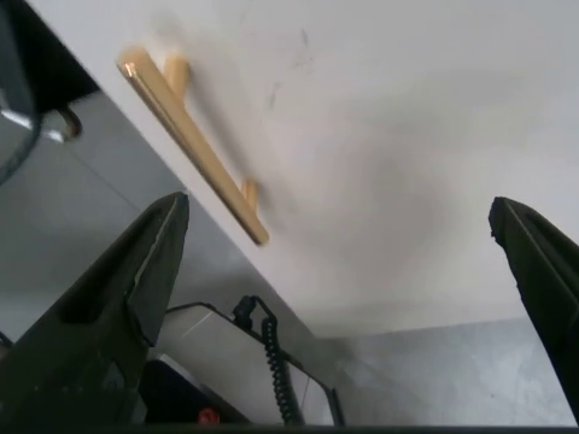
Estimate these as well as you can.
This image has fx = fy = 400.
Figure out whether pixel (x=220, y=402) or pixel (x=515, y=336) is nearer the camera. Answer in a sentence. That's pixel (x=220, y=402).
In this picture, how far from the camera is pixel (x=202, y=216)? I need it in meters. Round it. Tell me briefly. 0.98 metres, roughly.
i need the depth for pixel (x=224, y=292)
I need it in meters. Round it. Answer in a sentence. I'd estimate 0.87 metres.
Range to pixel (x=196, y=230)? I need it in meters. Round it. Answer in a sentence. I'd say 0.96 metres.
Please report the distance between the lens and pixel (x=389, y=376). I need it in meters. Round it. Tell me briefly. Somewhere near 0.71 metres.
